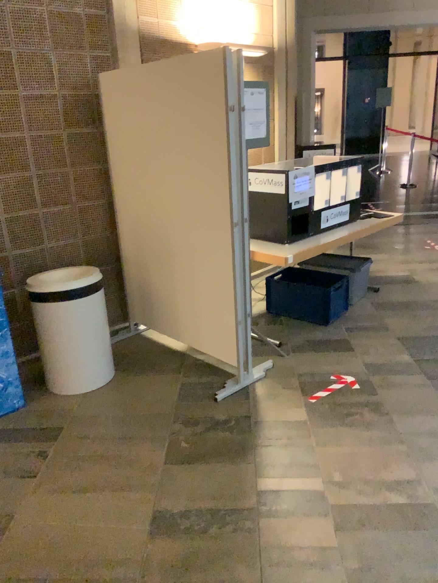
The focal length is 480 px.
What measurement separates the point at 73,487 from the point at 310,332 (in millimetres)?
2111

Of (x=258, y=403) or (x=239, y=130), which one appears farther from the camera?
(x=258, y=403)

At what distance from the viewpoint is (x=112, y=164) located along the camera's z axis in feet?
11.3

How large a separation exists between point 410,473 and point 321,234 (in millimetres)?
1871

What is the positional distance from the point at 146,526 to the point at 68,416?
1.02m

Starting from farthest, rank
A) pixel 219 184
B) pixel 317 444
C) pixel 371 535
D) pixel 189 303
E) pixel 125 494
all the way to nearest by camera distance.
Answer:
1. pixel 189 303
2. pixel 219 184
3. pixel 317 444
4. pixel 125 494
5. pixel 371 535

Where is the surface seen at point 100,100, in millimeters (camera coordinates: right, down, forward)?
(-811, -1277, 3332)

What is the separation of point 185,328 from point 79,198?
1219 mm

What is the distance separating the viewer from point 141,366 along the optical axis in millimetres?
3379

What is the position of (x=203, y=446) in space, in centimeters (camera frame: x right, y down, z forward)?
(-8, 84, 250)

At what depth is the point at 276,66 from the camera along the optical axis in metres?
4.82

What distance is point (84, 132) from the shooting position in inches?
135

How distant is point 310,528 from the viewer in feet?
6.43

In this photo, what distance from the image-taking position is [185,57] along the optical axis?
2.63 m

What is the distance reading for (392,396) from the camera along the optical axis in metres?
2.83

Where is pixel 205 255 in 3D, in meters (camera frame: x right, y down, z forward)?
(-0.08, -0.18, 2.95)

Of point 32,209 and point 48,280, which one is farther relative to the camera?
point 32,209

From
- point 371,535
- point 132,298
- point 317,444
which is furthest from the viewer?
point 132,298

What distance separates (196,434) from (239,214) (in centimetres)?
123

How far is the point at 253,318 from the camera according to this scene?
3900 millimetres

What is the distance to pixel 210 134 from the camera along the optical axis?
266 centimetres

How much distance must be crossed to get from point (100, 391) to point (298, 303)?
1736 millimetres

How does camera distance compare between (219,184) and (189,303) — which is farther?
(189,303)
